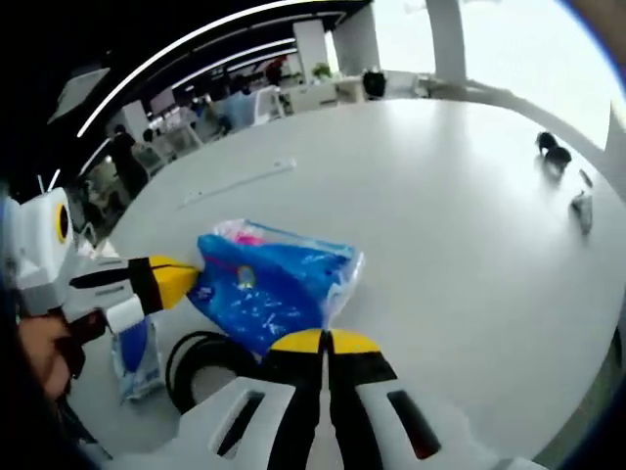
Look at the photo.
[INFO] viewer distance to point <459, 296>: 16.6 cm
[INFO] point <343, 274> depth (from camera): 13.7 cm
[INFO] point <309, 61> camera distance: 383.5 cm
[INFO] point <459, 296> to point <217, 306> straight line: 21.9 cm
